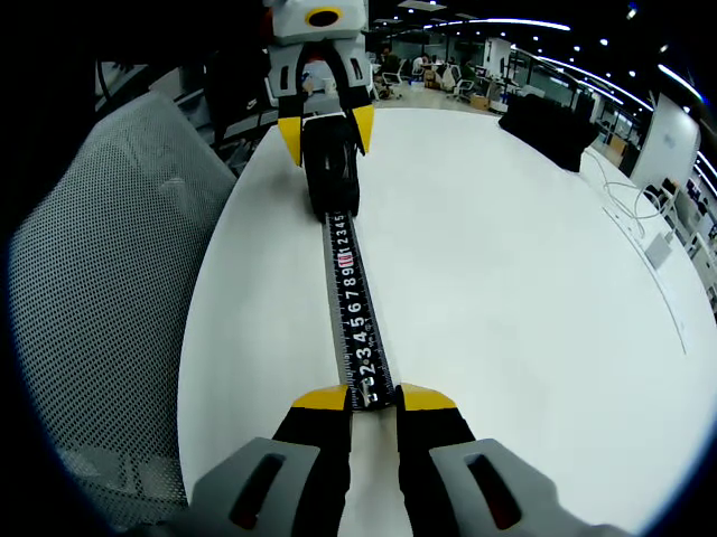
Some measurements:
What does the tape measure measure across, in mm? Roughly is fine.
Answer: ~26 millimetres.
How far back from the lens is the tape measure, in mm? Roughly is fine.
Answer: ~120 millimetres.
